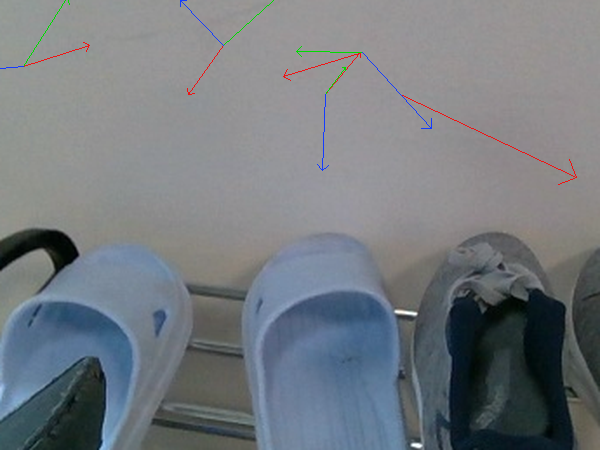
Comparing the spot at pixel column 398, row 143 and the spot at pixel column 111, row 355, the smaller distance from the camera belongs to the spot at pixel column 111, row 355.
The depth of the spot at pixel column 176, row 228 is twenty-three inches.
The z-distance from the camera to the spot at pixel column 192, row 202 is twenty-two inches.
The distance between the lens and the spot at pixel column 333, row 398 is seventeen inches.
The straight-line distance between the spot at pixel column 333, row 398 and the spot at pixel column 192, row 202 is eight inches.
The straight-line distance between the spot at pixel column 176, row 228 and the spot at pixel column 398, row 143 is eight inches.
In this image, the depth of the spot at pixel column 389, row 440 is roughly sixteen inches.
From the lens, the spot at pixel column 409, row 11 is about eighteen inches away.
